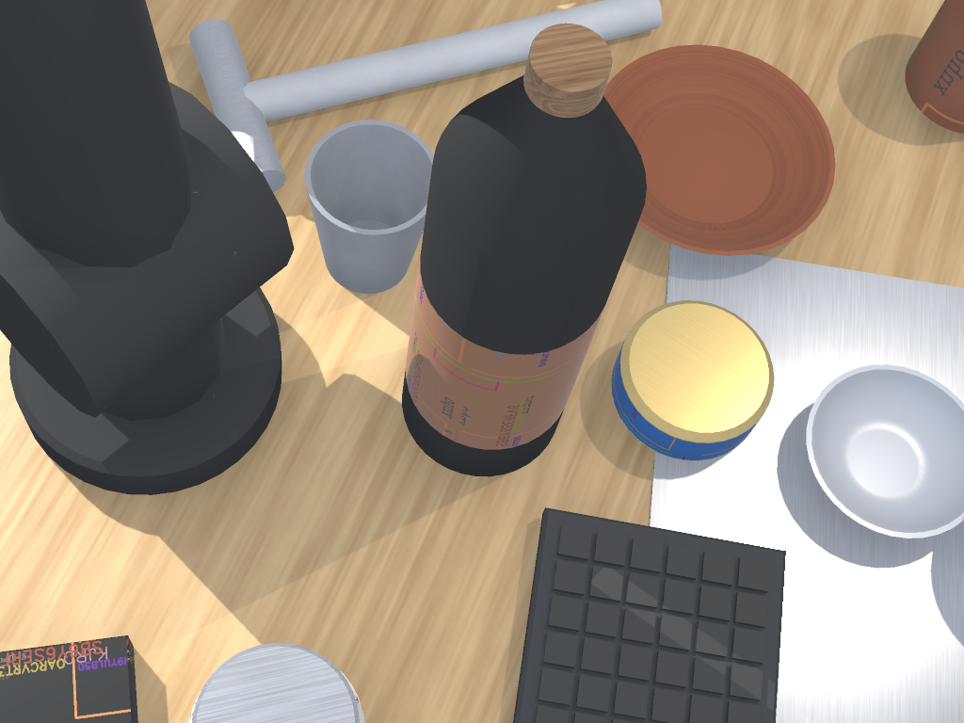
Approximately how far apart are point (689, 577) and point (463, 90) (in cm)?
33.2

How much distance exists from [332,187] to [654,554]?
0.26 meters

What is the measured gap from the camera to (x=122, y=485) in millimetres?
731

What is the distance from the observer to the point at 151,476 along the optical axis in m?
0.72

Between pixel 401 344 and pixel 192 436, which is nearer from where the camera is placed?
pixel 192 436

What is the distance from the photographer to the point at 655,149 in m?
0.87

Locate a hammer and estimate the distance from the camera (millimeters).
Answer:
(378, 69), 848 millimeters

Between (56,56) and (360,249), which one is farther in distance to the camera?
(360,249)

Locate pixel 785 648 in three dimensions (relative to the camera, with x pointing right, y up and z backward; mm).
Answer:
(159, -150, -747)

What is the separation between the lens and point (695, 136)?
34.39 inches

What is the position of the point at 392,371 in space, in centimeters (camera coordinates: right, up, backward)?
(-5.0, -0.5, -79.3)

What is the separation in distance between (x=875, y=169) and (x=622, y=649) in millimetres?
355

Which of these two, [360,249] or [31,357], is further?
[360,249]

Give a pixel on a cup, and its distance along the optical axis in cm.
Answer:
(369, 196), 80.9 cm

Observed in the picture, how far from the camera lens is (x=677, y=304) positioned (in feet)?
2.58

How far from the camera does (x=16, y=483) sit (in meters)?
0.74

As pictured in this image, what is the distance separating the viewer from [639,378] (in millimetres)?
765

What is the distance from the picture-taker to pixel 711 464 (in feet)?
2.58

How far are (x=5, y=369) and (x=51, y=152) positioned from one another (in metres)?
0.27
